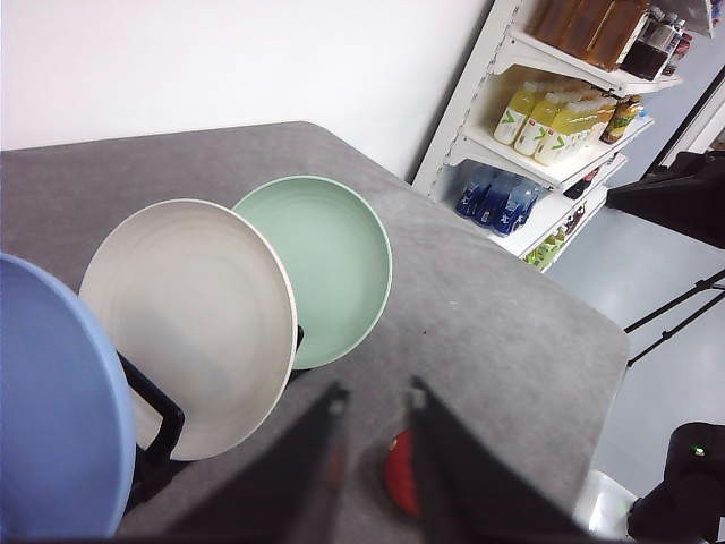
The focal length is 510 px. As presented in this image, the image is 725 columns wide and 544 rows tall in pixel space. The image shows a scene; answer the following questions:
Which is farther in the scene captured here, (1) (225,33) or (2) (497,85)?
(2) (497,85)

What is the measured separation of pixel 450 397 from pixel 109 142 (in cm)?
62.1

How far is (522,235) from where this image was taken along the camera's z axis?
203.7 centimetres

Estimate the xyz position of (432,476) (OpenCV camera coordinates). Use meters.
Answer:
(0.010, 0.036, 0.089)

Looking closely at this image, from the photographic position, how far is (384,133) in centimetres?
150.1

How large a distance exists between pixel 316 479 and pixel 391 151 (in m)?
1.573

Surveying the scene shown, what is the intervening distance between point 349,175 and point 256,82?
0.247 meters

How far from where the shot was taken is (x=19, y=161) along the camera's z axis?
66.1 centimetres

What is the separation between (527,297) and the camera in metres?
0.880

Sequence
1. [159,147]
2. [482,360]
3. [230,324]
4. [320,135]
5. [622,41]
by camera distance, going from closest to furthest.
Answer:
1. [230,324]
2. [482,360]
3. [159,147]
4. [320,135]
5. [622,41]

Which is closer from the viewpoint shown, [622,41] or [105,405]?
[105,405]

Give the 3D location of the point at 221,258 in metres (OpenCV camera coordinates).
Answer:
(-0.129, -0.010, 0.427)

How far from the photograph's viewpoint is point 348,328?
526 mm

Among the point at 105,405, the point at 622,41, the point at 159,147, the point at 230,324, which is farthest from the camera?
the point at 622,41

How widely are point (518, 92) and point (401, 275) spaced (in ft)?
3.615

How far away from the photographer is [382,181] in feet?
3.417

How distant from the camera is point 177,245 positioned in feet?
1.440

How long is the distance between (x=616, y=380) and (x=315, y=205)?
0.536 m

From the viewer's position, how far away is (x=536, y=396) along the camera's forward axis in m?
0.678

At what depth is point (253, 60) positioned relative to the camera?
3.102ft

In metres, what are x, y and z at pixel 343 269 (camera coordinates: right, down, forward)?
(-0.035, -0.002, 0.545)

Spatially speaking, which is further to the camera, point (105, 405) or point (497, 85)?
point (497, 85)

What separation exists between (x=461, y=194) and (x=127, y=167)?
1.482 meters
